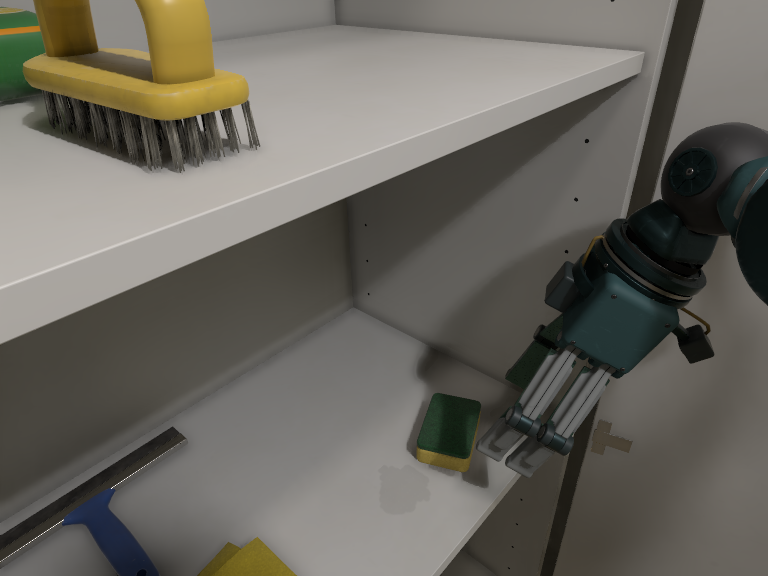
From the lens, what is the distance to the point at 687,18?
0.641m

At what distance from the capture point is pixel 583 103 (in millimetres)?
534

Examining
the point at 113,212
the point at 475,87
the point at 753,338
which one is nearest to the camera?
the point at 113,212

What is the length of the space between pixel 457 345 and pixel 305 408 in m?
0.242

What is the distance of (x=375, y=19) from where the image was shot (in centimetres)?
66.2

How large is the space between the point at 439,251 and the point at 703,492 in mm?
450

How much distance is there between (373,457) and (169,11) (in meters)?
0.561

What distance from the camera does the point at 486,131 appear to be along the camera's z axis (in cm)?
32.6

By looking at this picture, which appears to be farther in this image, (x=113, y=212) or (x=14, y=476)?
(x=14, y=476)

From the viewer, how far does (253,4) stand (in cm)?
61.2

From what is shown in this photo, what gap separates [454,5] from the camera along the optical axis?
22.97 inches

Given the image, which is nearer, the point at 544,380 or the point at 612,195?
the point at 544,380

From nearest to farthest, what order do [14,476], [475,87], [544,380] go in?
[475,87] < [544,380] < [14,476]

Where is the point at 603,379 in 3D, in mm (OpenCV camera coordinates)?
(194, 81, 472)

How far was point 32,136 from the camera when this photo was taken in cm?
28.9

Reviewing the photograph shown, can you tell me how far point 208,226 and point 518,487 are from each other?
30.66 inches

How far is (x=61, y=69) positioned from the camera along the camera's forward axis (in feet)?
0.840

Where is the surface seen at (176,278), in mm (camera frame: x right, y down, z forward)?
(-256, -12, 660)

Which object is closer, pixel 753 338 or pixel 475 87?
pixel 475 87

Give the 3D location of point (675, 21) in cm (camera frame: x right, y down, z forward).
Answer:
(35.4, -32.4, 65.0)

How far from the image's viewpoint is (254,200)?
0.214 m

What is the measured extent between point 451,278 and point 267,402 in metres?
0.311

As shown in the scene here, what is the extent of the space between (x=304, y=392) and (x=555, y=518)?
0.727 m
